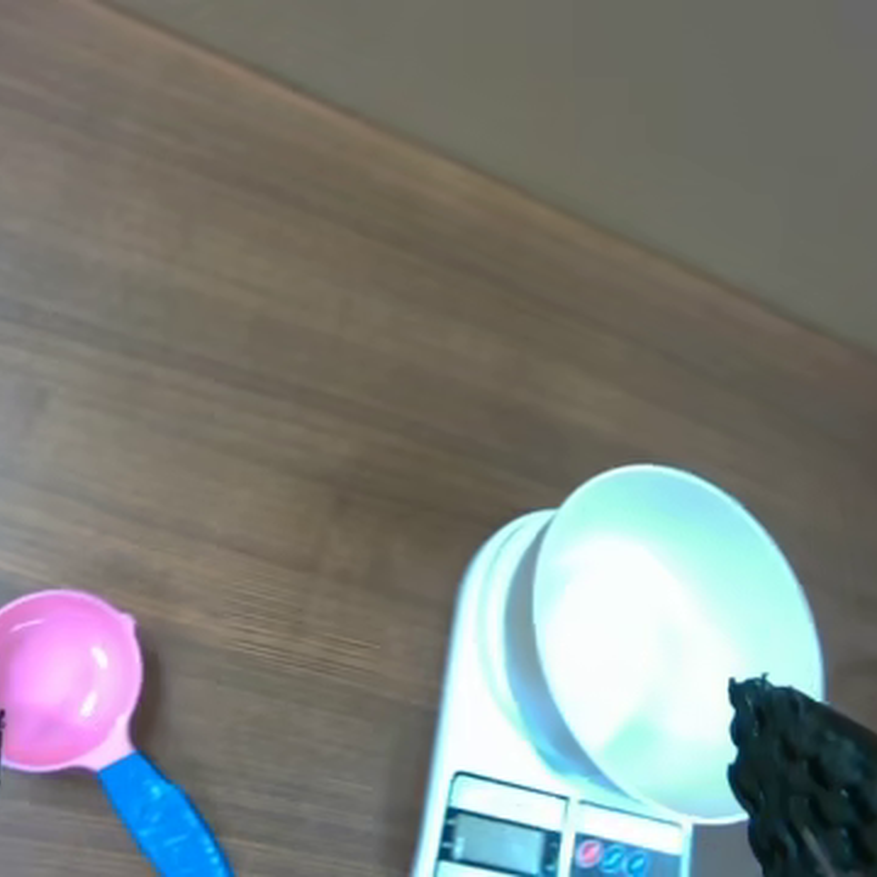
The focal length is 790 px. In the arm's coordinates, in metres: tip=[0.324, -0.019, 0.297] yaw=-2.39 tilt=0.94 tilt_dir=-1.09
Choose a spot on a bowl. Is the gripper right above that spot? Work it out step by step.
Bowl: at (673, 639)
Where the gripper would land: (152, 779)
Error right in the picture ~ 0.271 m
Error up in the picture ~ 0.076 m
Picture right, in the arm's axes = (cos(yaw), sin(yaw)) = (cos(-2.39), sin(-2.39)) = (-0.731, -0.683)
Picture up, in the arm's axes = (-sin(yaw), cos(yaw)) = (0.683, -0.731)
Move = error right * picture right + error up * picture up = 0.271 * (-0.731, -0.683) + 0.076 * (0.683, -0.731) = (-0.146, -0.241) m
Goal = tip + move = (0.324, -0.019) + (-0.146, -0.241) = (0.178, -0.260) m
Length of the move = sqrt((-0.146)**2 + (-0.241)**2) = 0.282 m
Lined up (within 0.02 m)? 0.282 >= 0.02, so no
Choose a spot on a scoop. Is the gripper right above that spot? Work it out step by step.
Scoop: at (59, 678)
Where the gripper would land: (152, 779)
Error right in the picture ~ -0.045 m
Error up in the picture ~ 0.042 m
Picture right, in the arm's axes = (cos(yaw), sin(yaw)) = (cos(-2.39), sin(-2.39)) = (-0.731, -0.683)
Picture up, in the arm's axes = (-sin(yaw), cos(yaw)) = (0.683, -0.731)
Move = error right * picture right + error up * picture up = -0.045 * (-0.731, -0.683) + 0.042 * (0.683, -0.731) = (0.062, 0.000) m
Goal = tip + move = (0.324, -0.019) + (0.062, 0.000) = (0.386, -0.019) m
Length of the move = sqrt(0.062**2 + 0.000**2) = 0.062 m
Lined up (within 0.02 m)? 0.062 >= 0.02, so no
